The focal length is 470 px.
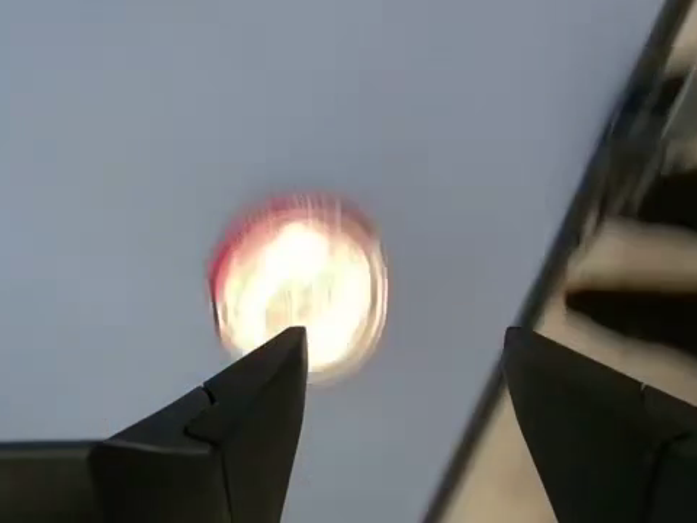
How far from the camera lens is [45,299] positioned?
0.246m

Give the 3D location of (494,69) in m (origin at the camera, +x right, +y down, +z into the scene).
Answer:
(0.086, -0.113, 0.274)

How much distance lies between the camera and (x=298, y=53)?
0.249 meters

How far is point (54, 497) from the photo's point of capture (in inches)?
1.45

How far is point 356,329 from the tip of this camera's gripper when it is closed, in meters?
0.049

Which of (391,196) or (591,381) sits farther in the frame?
(391,196)

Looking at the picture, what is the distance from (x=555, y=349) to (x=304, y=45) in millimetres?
215

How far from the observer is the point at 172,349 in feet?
0.867

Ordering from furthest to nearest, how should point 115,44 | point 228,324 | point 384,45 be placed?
1. point 384,45
2. point 115,44
3. point 228,324

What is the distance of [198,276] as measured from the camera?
260mm

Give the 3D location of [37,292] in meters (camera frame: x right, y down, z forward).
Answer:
(-0.160, 0.016, 0.244)

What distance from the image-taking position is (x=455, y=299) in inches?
11.66

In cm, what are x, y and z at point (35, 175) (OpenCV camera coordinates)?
(-15.3, -4.2, 23.3)

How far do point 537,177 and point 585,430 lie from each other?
0.248 m

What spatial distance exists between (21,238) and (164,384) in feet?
0.343

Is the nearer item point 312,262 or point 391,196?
point 312,262

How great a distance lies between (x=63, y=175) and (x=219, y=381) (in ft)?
0.684

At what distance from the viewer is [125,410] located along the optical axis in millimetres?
265

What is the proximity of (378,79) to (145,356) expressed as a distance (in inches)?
7.88

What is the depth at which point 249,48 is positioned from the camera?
24.3cm

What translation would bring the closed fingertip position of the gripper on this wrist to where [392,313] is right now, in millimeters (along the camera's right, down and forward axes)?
(14, 12, 179)

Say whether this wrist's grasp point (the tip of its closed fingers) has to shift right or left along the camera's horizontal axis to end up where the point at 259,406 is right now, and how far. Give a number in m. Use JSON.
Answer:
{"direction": "left", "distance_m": 0.027}

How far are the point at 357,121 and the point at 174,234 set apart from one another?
117 mm

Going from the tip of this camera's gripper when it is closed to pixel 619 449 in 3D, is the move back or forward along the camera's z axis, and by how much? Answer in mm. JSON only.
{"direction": "back", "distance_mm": 44}

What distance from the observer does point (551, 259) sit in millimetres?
303

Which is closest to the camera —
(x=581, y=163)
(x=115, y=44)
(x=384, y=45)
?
(x=115, y=44)
